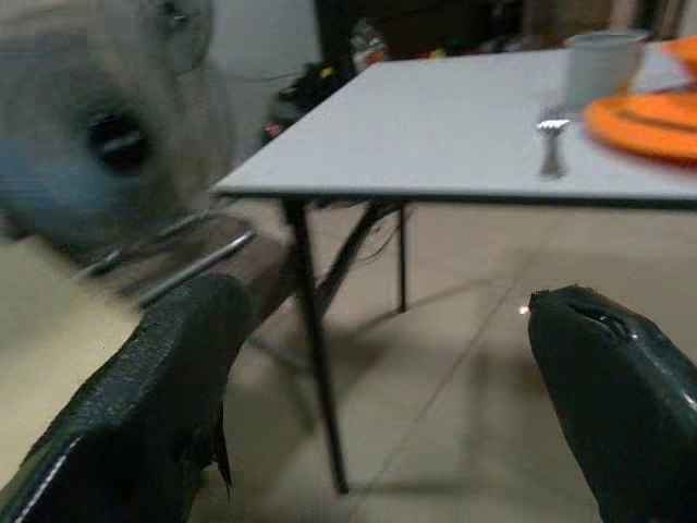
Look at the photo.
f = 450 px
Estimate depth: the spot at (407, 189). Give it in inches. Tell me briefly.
From the viewpoint of this photo, the spot at (407, 189) is 18.2 in away.
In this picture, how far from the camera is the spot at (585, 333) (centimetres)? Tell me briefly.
The camera is separated from the spot at (585, 333) by 7.9 cm.
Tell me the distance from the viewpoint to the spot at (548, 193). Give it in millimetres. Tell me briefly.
From the viewpoint of this photo, the spot at (548, 193) is 411 mm away.
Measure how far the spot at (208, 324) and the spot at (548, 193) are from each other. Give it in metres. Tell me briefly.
The estimated distance from the spot at (548, 193) to the spot at (208, 324) is 0.399 m.
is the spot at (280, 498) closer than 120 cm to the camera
Yes.
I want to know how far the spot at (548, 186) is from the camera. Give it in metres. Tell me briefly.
The camera is separated from the spot at (548, 186) by 0.418 m.
